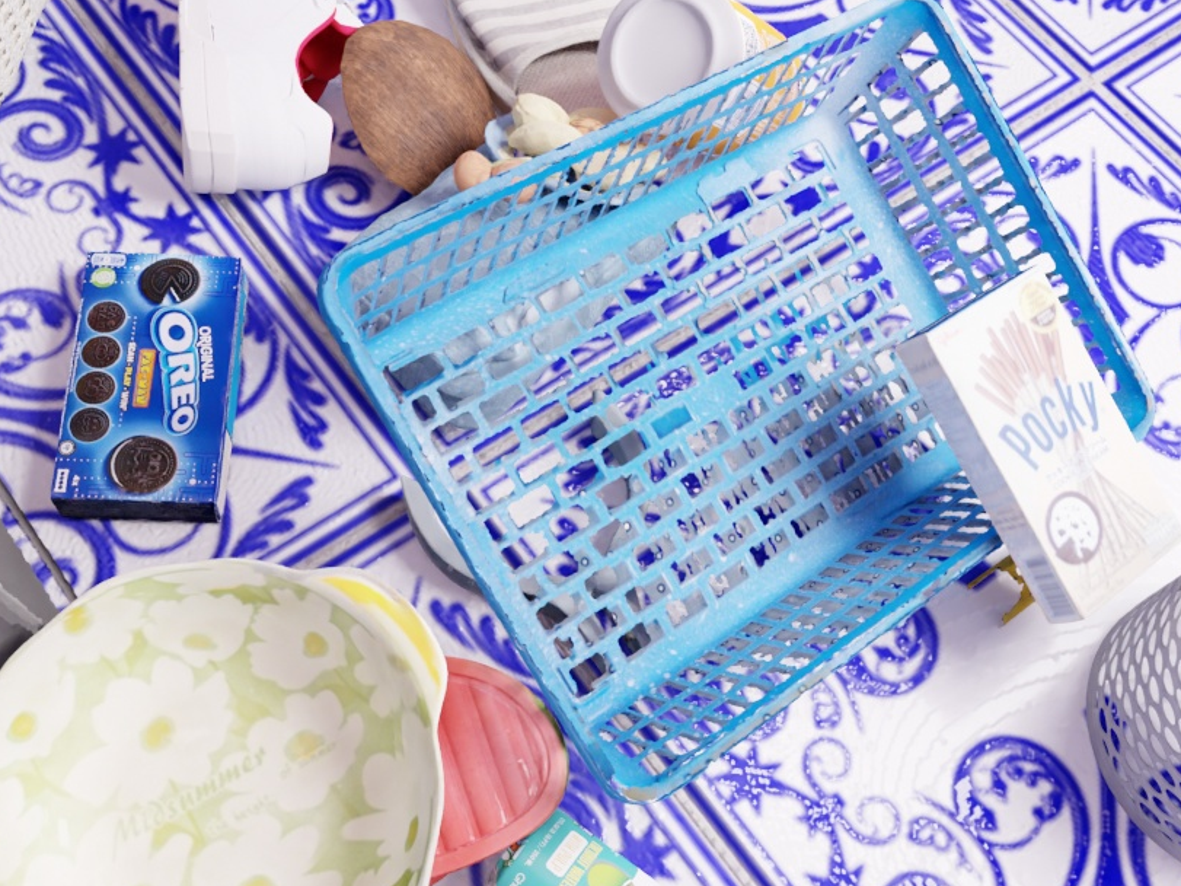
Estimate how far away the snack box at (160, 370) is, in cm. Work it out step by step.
Opposite edges: (172, 255), (133, 519)
True size ≈ 13.9 cm
Size in pixels = √((172 − 133)² + (519 − 255)²) = 267 px
Focal length ≈ 1340 px
Distance from the camera = focal length × true size ÷ size in pixels = 1340 × 13.9 ÷ 267 = 69.8 cm
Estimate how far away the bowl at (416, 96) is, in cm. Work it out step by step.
Opposite edges: (358, 29), (457, 158)
True size ≈ 9.2 cm
Size in pixels = √((457 − 358)² + (158 − 29)²) = 163 px
Distance from the camera = focal length × true size ÷ size in pixels = 1340 × 9.2 ÷ 163 = 75.6 cm
